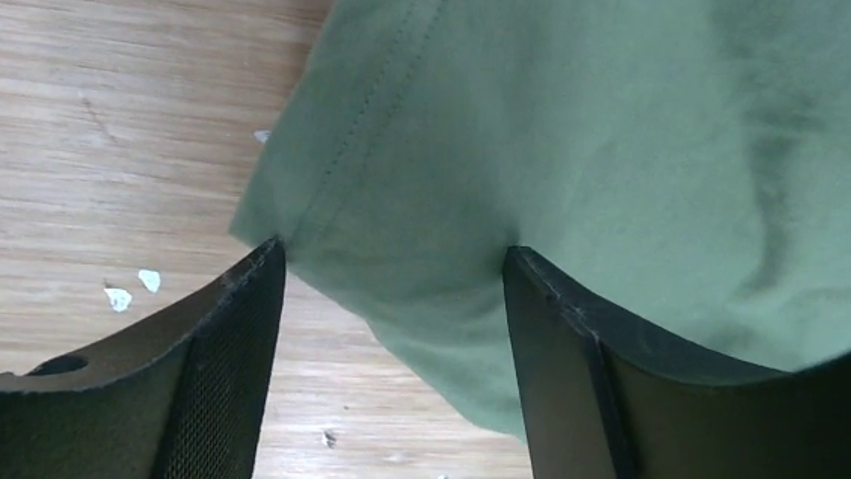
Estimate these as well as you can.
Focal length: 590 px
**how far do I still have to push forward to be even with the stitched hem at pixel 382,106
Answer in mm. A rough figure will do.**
24 mm

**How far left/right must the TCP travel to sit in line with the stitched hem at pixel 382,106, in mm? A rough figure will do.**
4 mm to the left

